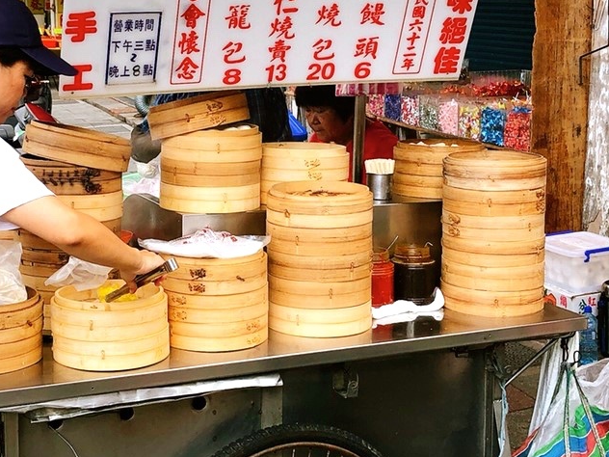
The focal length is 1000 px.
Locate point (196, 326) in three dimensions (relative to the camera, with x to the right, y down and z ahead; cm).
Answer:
(-33, 30, 307)

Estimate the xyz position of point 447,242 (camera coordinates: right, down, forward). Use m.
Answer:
(0.50, 0.05, 3.58)

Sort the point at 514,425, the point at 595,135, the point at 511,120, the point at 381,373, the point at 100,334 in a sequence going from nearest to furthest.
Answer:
the point at 100,334 → the point at 381,373 → the point at 514,425 → the point at 595,135 → the point at 511,120

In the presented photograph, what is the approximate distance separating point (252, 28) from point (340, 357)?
4.60 feet

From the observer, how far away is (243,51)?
3.85 meters

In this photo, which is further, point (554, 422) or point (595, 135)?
point (595, 135)

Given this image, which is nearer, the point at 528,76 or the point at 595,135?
the point at 595,135

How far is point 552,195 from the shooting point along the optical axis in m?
7.03

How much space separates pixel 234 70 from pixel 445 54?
0.96m

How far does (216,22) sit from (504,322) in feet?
4.97

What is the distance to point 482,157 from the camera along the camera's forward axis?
347cm

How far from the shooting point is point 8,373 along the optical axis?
284 centimetres

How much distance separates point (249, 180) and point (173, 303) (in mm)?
617

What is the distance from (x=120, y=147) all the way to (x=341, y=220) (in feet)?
2.67

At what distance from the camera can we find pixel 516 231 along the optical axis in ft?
11.3

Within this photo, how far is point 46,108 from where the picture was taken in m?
4.28

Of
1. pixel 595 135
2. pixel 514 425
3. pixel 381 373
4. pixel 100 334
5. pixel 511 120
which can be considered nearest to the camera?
pixel 100 334

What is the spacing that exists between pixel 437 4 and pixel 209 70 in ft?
3.36

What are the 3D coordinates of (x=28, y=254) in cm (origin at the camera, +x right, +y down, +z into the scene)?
(-92, 9, 332)

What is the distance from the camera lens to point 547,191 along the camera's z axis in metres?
7.20

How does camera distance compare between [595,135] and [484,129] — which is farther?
[484,129]

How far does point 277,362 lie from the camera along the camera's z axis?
9.86 ft
